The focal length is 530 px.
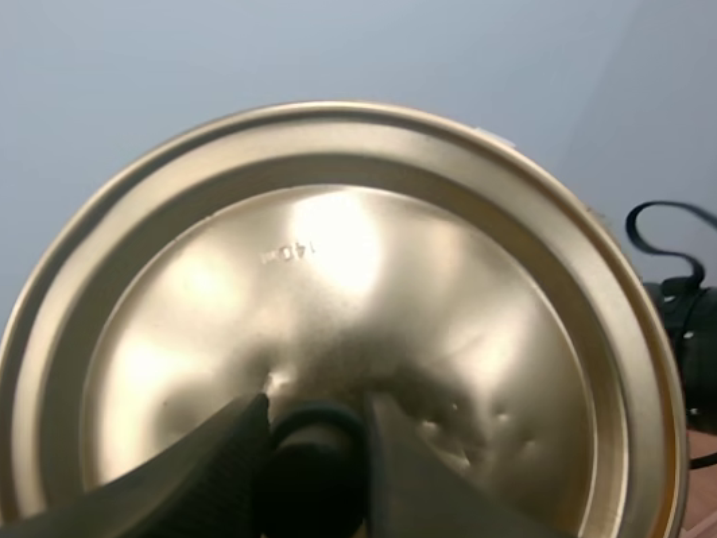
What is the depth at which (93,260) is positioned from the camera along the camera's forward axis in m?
0.13

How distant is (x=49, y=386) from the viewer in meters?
0.13

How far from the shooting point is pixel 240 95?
1.328 feet

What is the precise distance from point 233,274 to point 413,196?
5.0cm

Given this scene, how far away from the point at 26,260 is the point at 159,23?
0.20 metres

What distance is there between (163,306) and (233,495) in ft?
0.20

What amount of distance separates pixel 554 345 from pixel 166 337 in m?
0.10

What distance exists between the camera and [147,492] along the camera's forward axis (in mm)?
75

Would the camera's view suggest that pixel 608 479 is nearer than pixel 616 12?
Yes

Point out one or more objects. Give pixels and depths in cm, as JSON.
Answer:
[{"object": "round gold metal lid", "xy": [337, 273], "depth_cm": 13.5}]

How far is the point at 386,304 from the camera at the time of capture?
134 millimetres

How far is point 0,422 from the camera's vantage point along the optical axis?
0.13 metres

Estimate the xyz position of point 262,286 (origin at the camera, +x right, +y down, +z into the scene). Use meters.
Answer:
(-0.025, 0.005, 0.136)

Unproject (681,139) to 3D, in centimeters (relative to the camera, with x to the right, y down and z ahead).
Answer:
(34.9, -14.0, 55.8)

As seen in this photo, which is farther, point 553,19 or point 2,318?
point 553,19

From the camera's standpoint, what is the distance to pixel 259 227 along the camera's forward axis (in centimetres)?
13.7

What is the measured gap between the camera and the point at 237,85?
0.40 m
